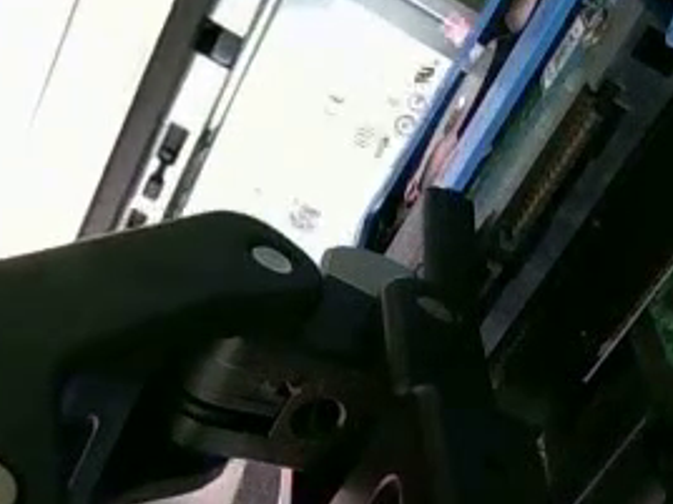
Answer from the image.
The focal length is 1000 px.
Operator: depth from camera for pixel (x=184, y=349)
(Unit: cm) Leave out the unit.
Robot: 10.1
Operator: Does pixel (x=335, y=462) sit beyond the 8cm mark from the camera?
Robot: Yes.
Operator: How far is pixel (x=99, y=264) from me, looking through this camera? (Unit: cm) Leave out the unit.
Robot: 10.0
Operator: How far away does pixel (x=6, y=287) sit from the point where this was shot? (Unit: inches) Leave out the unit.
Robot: 3.6
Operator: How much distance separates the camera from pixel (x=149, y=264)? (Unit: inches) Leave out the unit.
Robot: 4.0
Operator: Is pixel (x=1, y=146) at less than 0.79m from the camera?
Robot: Yes.
